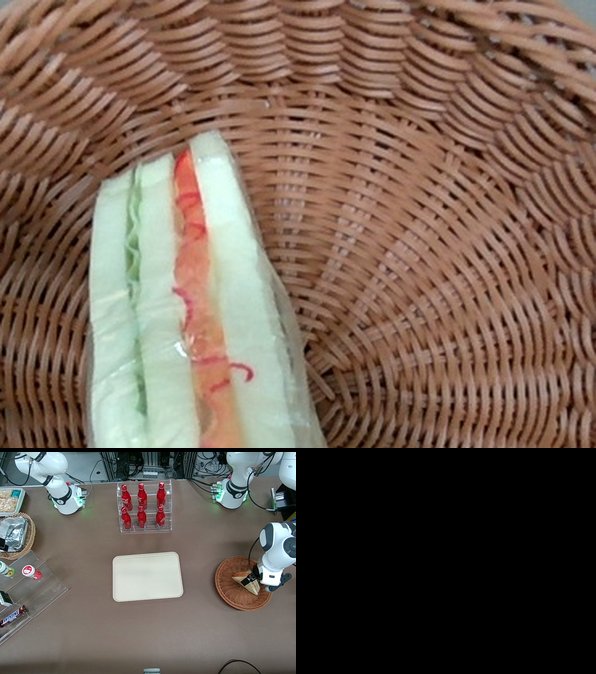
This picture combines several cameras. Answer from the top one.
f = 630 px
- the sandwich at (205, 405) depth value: 5.7 in
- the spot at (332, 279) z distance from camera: 8.9 in
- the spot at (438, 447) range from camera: 9.1 in
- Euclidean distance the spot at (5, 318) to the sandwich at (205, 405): 4.7 in
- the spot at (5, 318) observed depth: 8.9 in
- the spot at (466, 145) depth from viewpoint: 8.8 in
